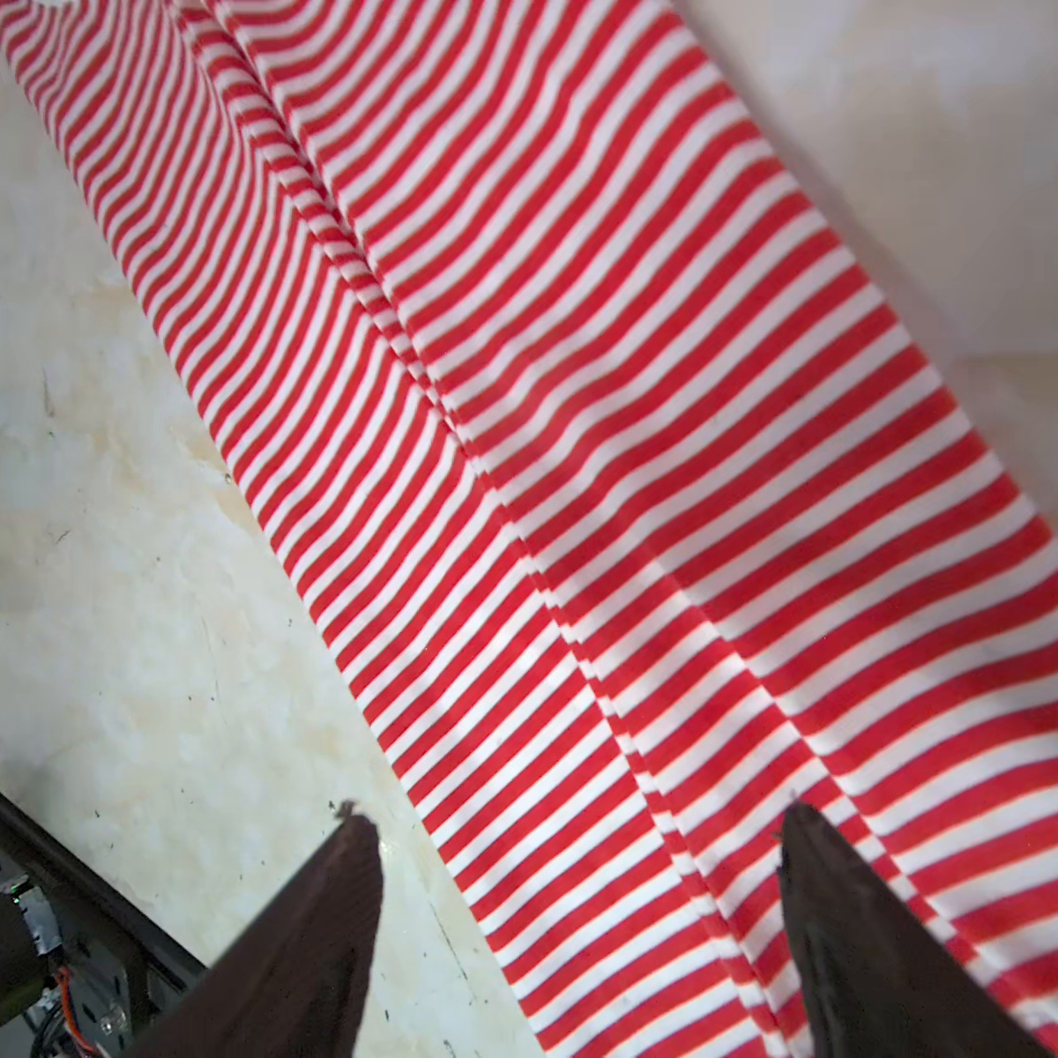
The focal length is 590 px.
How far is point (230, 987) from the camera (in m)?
0.063
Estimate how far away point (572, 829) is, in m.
0.176
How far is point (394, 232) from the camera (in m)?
0.176
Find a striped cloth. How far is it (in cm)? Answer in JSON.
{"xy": [681, 575], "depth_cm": 15.0}
